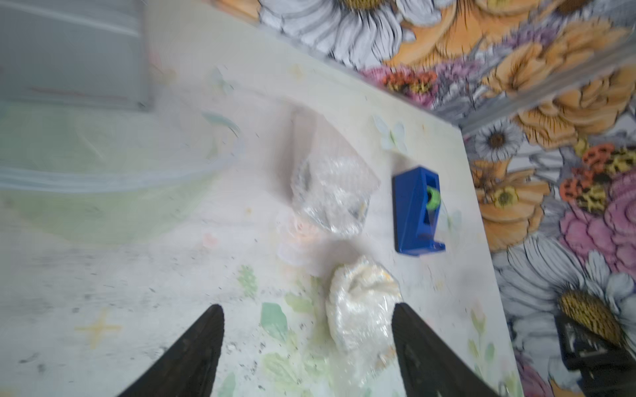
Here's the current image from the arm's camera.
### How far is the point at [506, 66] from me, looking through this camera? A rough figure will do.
Roughly 53cm

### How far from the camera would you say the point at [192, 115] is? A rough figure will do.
Roughly 29cm

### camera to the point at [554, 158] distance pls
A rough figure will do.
Roughly 57cm

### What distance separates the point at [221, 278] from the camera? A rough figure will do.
Roughly 26cm

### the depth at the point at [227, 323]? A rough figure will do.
Roughly 25cm

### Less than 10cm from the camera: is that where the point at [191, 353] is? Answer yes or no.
Yes

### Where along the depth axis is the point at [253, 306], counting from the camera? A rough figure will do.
Roughly 27cm

